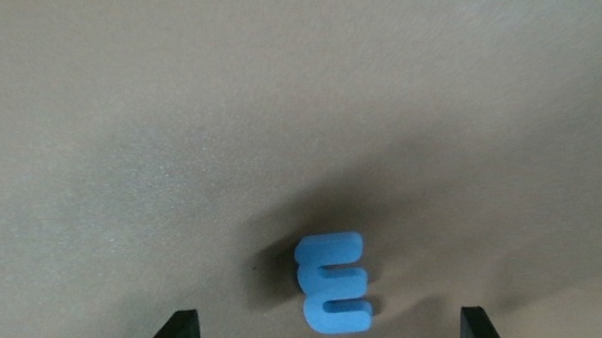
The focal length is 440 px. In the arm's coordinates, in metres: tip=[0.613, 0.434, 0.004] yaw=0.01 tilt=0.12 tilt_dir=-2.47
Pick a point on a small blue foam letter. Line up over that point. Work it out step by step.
Small blue foam letter: pixel (336, 311)
Where the gripper would land: (331, 314)
Error right in the picture ≈ 0.002 m
Error up in the picture ≈ 0.003 m
Picture right, in the arm's axes = (cos(yaw), sin(yaw)) = (cos(0.01), sin(0.01)) = (1.000, 0.010)
Picture up, in the arm's axes = (-sin(yaw), cos(yaw)) = (-0.010, 1.000)
Move = error right · picture right + error up · picture up = 0.002 · (1.000, 0.010) + 0.003 · (-0.010, 1.000) = (0.002, 0.003) m
New position = tip + move = (0.613, 0.434) + (0.002, 0.003) = (0.615, 0.437) m
Distance to move = √(0.002² + 0.003²) = 0.004 m
Lined up already (within 0.02 m)? 0.004 < 0.02, so yes
